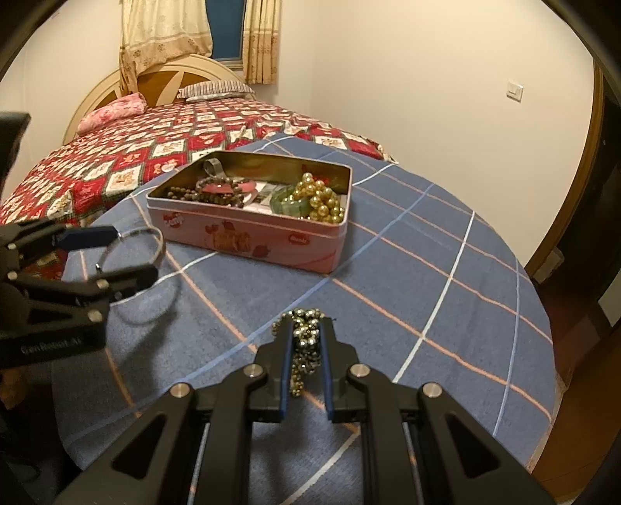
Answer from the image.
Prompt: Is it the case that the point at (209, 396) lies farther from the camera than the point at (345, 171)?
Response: no

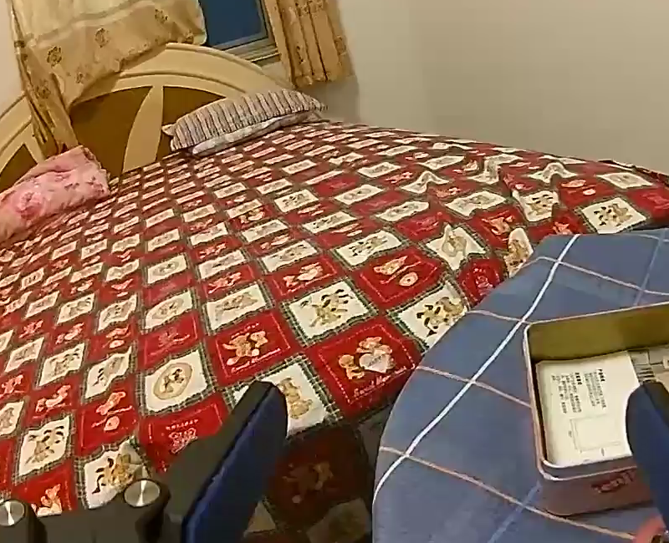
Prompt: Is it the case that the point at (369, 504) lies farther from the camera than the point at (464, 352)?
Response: yes

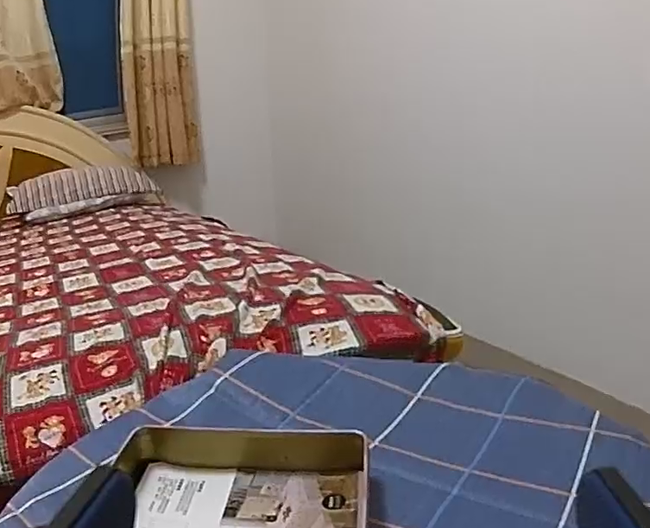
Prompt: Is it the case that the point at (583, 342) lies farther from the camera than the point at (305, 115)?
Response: no

